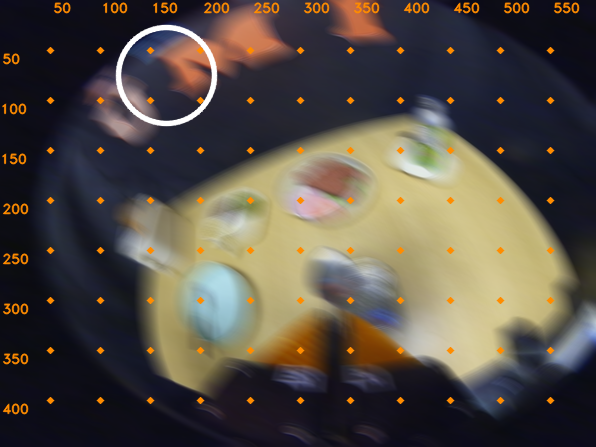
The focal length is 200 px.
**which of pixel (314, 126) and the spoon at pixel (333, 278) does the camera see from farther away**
Pixel (314, 126)

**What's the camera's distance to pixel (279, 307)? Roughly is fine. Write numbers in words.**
Thirty-five centimetres

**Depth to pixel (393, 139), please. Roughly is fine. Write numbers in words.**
Forty-eight centimetres

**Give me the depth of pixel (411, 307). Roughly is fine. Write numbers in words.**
Twenty-five centimetres

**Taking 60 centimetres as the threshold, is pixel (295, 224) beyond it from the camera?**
Nope

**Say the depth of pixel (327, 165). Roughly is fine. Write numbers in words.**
Forty-six centimetres

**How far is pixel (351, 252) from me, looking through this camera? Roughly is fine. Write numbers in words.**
Thirty-five centimetres

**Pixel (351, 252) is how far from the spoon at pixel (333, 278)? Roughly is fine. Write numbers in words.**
Twenty-one centimetres

